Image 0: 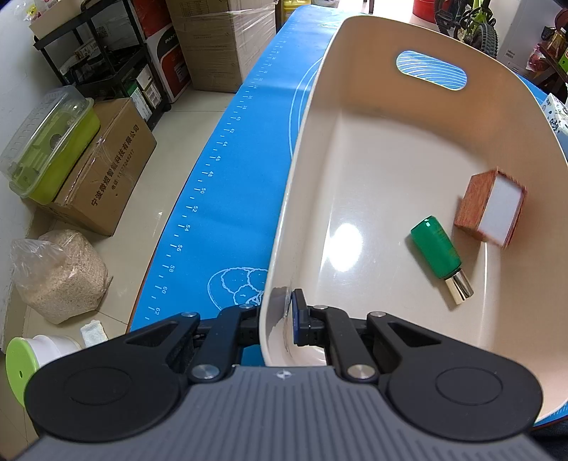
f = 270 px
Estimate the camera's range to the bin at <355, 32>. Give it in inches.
7.2 inches
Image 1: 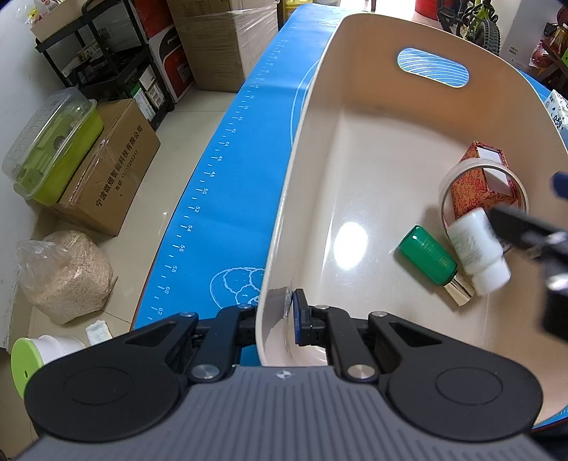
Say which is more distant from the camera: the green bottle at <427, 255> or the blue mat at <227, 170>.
The blue mat
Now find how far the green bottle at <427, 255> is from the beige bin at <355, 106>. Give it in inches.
6.9 inches
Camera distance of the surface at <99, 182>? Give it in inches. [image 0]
23.5 inches
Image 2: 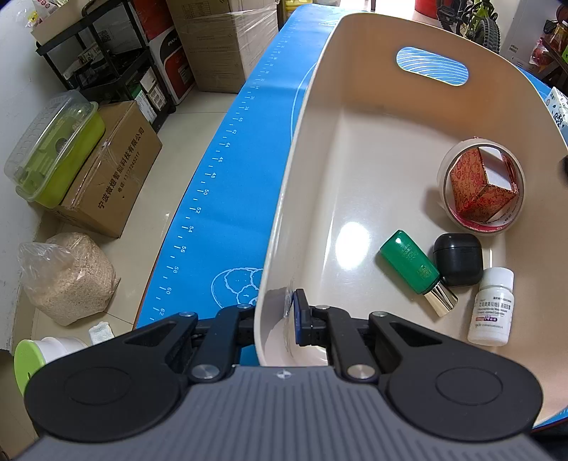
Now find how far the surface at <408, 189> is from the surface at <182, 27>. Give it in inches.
36.3 inches
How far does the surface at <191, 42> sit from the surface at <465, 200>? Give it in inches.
38.3 inches
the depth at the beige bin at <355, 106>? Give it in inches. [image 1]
10.2 inches
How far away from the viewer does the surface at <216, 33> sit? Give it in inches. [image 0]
26.5 inches
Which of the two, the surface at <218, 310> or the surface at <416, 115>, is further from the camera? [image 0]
The surface at <416, 115>
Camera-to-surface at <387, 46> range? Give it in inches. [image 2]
7.7 inches
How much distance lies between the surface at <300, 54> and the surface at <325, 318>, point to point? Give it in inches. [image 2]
14.5 inches
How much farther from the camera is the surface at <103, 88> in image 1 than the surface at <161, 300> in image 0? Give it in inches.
16.1 inches
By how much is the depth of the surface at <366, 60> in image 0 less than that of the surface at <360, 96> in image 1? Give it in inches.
1.5 inches
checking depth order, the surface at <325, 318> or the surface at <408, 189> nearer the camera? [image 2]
The surface at <325, 318>
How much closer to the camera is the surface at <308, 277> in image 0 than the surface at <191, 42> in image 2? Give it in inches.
20.6 inches
